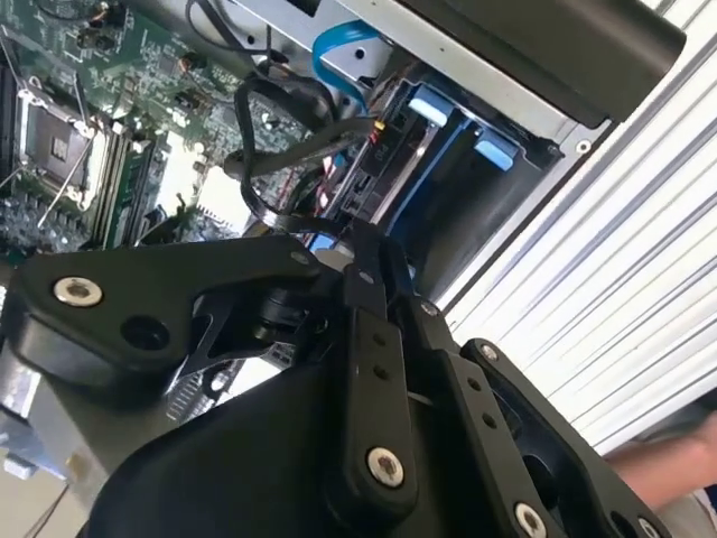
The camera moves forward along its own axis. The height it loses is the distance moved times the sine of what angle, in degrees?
56

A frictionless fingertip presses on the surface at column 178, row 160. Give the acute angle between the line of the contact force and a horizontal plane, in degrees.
87

